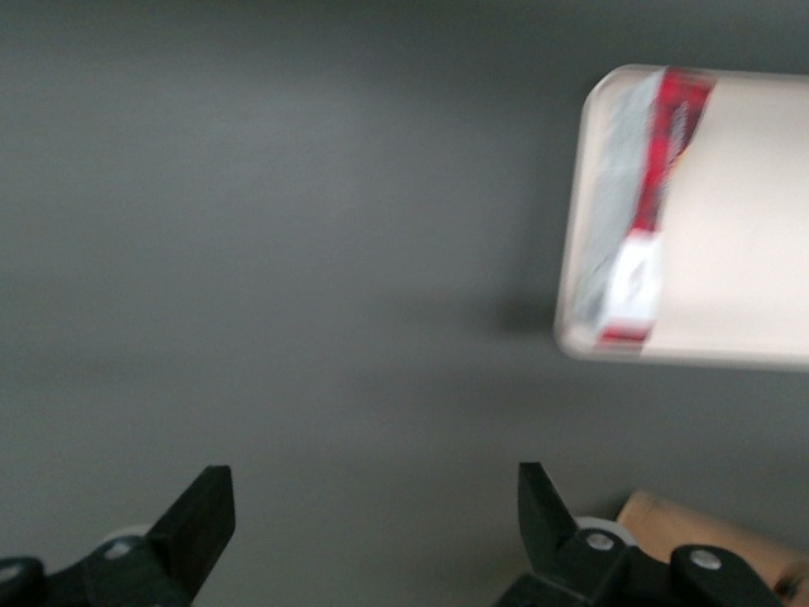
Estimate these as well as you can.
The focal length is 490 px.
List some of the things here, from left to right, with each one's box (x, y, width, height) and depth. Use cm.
- white plastic tray: [556, 66, 253, 299]; 47.5 cm
- red and white packet: [579, 68, 136, 278]; 39.7 cm

